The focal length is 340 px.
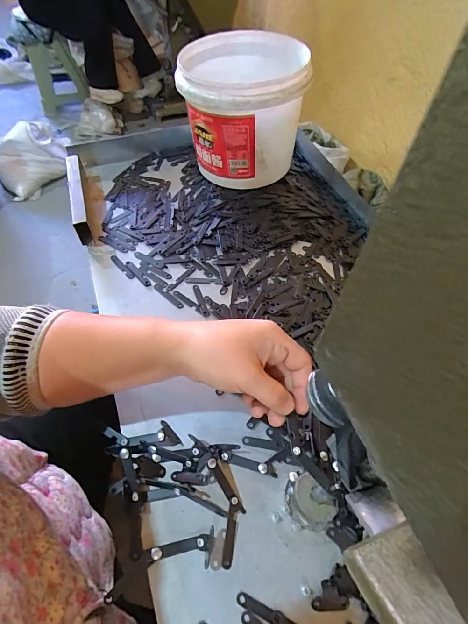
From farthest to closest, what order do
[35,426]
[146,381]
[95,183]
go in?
[95,183] → [35,426] → [146,381]

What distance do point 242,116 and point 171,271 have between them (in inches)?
8.81

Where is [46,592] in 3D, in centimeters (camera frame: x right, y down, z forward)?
(-13.2, 19.7, 23.6)

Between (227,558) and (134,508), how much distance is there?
8.8cm

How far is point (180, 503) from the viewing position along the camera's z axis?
299 millimetres

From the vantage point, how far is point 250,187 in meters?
0.545

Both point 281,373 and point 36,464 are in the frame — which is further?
point 36,464

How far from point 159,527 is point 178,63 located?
54.9 cm

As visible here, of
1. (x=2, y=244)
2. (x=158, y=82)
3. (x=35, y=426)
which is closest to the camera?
(x=35, y=426)

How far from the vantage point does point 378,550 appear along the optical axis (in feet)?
0.469

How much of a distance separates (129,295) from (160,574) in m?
0.294

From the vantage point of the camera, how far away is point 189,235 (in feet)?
1.611

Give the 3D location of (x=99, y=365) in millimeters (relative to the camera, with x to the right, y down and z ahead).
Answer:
(-111, 45, 277)

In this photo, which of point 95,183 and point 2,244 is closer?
point 95,183

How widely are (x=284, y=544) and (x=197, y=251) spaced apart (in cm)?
35.5

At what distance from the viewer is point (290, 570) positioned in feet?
0.899

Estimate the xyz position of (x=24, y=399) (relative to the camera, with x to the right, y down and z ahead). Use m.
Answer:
(-0.175, 0.073, 0.281)

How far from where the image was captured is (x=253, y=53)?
20.81 inches

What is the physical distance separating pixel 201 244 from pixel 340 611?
1.372 feet

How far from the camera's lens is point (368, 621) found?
0.841 ft

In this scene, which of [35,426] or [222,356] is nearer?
[222,356]

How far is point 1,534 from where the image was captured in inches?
8.99

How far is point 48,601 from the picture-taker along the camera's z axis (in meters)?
0.233
